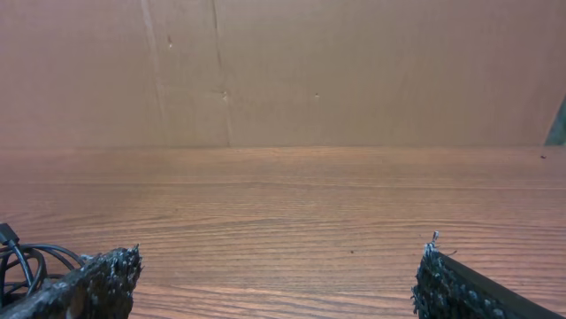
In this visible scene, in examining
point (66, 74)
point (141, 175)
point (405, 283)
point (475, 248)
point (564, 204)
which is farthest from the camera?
point (66, 74)

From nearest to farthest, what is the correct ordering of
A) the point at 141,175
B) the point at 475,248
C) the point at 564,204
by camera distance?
1. the point at 475,248
2. the point at 564,204
3. the point at 141,175

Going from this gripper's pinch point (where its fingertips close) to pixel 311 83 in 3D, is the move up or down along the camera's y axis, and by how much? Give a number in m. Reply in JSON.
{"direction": "up", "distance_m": 0.185}

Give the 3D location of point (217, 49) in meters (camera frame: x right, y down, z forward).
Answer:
(-0.123, -0.216, 0.567)

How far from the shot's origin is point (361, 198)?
44.6 cm

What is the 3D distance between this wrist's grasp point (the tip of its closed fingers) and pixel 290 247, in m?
0.27

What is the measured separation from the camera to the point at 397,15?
20.26 inches

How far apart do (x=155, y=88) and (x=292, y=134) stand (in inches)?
12.20

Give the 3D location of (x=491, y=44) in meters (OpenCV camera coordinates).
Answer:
(0.387, -0.208, 0.521)

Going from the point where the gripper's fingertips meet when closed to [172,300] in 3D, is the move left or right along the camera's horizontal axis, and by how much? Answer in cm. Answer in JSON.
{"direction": "left", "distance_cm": 11.1}

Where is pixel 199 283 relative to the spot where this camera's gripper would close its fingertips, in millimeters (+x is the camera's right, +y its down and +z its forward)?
(-88, 103, 218)

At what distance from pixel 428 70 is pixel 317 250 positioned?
42.1 cm

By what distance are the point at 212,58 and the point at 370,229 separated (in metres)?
0.44

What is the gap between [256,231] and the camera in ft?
1.26

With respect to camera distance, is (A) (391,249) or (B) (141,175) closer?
(A) (391,249)

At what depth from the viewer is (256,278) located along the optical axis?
0.32 meters

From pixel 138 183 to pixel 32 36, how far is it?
397 millimetres

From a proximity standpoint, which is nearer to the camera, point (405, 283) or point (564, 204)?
point (405, 283)

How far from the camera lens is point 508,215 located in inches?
15.36

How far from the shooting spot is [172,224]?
40.8 centimetres

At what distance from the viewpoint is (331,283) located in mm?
306

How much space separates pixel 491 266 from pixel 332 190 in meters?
0.23

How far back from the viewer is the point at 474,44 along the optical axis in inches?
20.60

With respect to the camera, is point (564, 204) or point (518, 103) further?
point (518, 103)

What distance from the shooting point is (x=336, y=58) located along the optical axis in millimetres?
555

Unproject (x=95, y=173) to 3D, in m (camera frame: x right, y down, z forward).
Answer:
(-0.366, 0.030, 0.565)

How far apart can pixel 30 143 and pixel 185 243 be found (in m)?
0.60
